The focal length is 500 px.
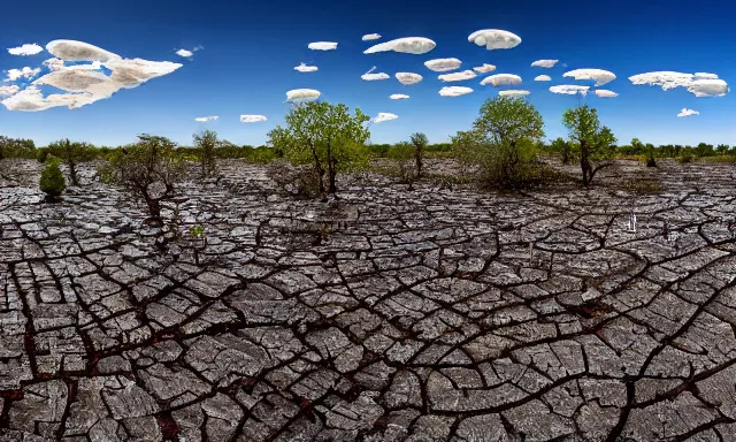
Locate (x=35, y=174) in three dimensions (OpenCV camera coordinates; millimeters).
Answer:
(-14734, -2061, 22328)

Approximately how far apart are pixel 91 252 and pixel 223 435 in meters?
6.03

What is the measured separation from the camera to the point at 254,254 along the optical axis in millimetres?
9141

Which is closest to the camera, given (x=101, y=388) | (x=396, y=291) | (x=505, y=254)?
(x=101, y=388)

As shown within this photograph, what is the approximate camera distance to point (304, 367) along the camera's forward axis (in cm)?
558

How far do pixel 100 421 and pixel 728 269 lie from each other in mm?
8619

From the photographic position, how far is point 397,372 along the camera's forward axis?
5.48 meters

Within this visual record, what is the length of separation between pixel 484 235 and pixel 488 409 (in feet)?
18.4

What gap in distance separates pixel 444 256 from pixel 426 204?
200 inches

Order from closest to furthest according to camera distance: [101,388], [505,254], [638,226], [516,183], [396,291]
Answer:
[101,388], [396,291], [505,254], [638,226], [516,183]

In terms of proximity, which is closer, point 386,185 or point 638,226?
point 638,226

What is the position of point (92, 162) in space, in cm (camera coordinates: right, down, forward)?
(-1727, -364, 3164)

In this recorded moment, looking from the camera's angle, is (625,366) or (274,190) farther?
(274,190)

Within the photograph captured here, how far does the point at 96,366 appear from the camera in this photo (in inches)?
218

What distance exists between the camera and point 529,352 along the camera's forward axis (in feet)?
18.9

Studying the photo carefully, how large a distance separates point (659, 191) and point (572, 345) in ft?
37.9

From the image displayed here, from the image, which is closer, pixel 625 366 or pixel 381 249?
pixel 625 366

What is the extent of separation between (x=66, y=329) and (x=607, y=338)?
660cm

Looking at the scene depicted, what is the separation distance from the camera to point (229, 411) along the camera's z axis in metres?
4.90

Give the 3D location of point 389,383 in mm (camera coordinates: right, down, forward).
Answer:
(223, 1706, 5289)

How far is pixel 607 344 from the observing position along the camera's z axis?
19.3 ft

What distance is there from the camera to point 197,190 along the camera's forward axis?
56.6 feet

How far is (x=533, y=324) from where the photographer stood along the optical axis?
638 cm
